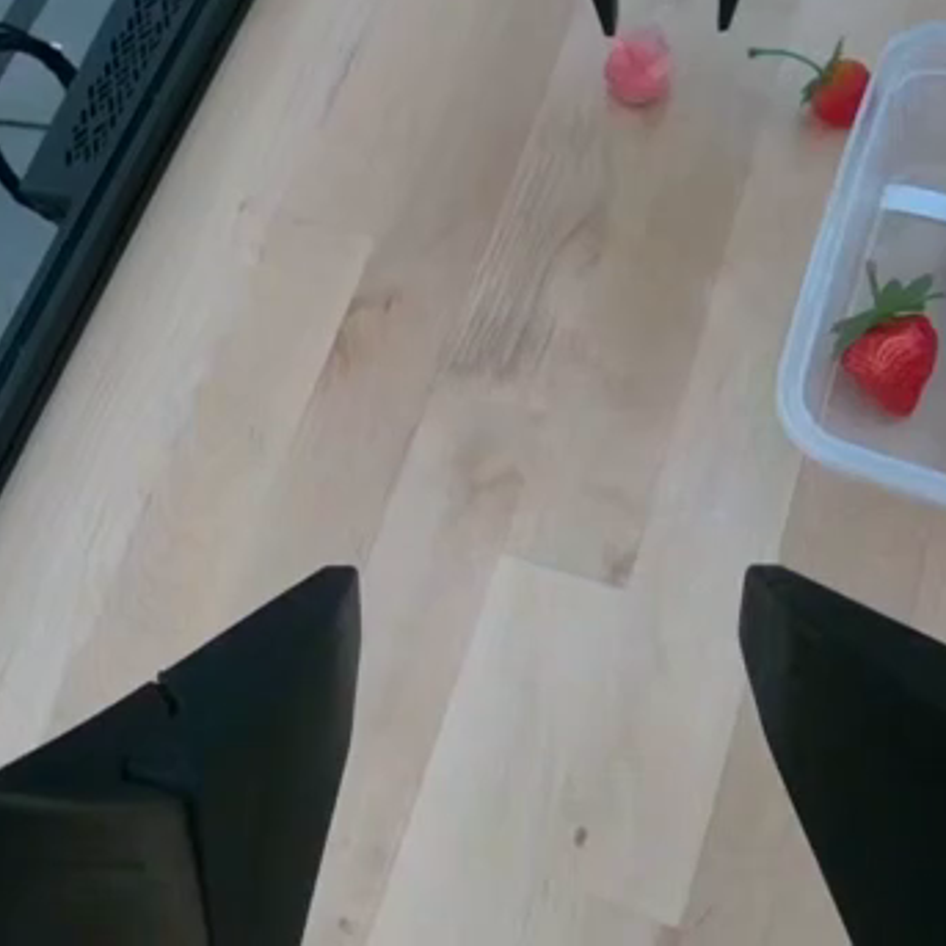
Question: how much further forward from fingertips to the red toy strawberry at (889, 343)
In metres, please.
Answer: 0.202 meters

Question: Before approaching the small pink fruit at (638, 67), how far must I move horizontally and vertically to be lined up? In metres, please.
Answer: Right: 0.056 meters, up: 0.082 meters

Question: Is the red toy strawberry at (889, 343) on the left or right of the gripper as seen in the photo?
Answer: Right

Question: Determine if the end effector, advanced 0.1 meters along its pointing direction, would still be short of the small pink fruit at (638, 67). Answer yes or no.
Answer: Yes

